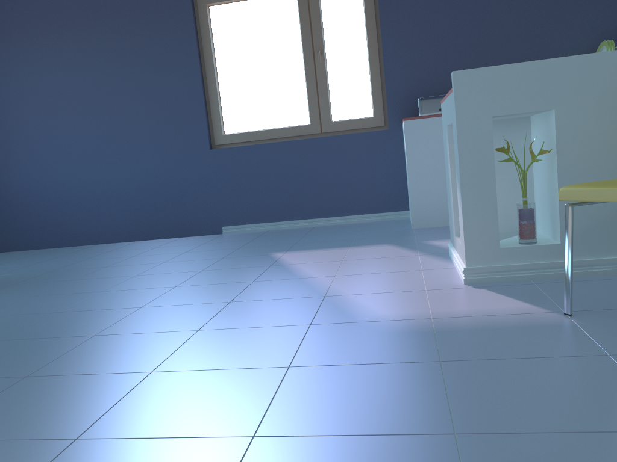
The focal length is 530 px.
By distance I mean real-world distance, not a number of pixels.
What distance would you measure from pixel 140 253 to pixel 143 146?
1.11 m

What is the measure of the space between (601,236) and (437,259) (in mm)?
764

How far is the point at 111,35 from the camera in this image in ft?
14.5

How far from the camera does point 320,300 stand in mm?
2037

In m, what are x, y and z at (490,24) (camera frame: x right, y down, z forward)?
(1.34, -1.52, 3.94)

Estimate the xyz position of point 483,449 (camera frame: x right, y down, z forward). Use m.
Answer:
(0.31, 0.38, 0.93)

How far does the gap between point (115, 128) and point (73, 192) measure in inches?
27.6

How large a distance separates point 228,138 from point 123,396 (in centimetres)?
333

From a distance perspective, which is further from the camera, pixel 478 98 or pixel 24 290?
pixel 24 290

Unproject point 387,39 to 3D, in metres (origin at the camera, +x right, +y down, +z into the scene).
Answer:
(0.60, -1.46, 4.07)

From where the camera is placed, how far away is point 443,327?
1.58m

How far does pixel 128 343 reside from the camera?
5.74 ft

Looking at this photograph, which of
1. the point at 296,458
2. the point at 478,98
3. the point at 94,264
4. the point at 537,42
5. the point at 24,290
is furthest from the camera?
the point at 537,42

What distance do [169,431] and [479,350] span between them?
0.78 metres

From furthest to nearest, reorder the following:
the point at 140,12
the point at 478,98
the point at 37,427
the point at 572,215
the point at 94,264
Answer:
1. the point at 140,12
2. the point at 94,264
3. the point at 478,98
4. the point at 572,215
5. the point at 37,427

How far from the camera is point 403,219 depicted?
4199 mm

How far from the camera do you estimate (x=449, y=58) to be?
4.02 m

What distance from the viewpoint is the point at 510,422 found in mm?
1010

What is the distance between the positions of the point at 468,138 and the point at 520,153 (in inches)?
17.6

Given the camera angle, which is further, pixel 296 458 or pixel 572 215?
pixel 572 215

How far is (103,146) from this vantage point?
458 cm

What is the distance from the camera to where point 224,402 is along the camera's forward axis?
4.03 feet
